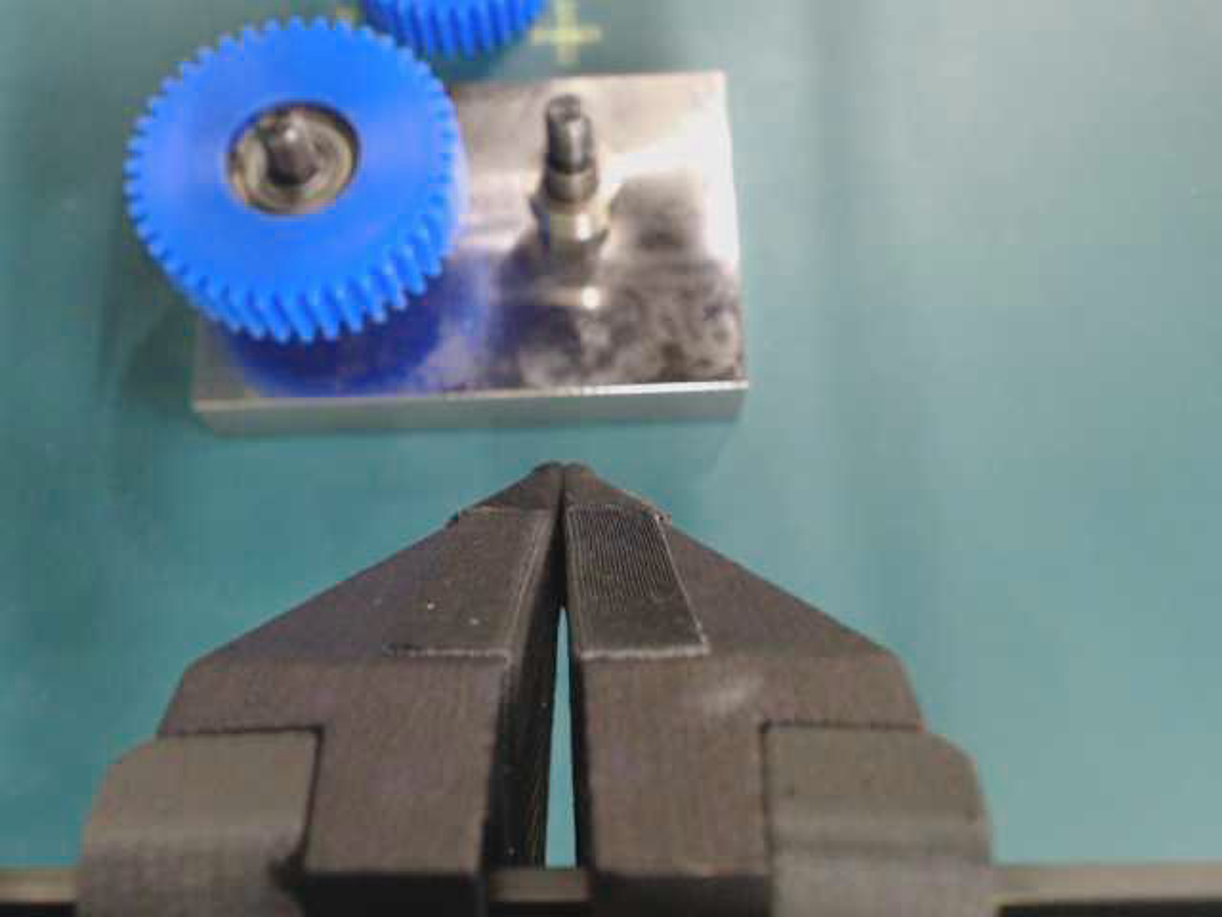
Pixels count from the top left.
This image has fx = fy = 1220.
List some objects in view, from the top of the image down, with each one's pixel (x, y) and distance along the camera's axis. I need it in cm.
1. blue plastic gear: [338, 268], 27.6 cm
2. metal base plate: [648, 325], 31.5 cm

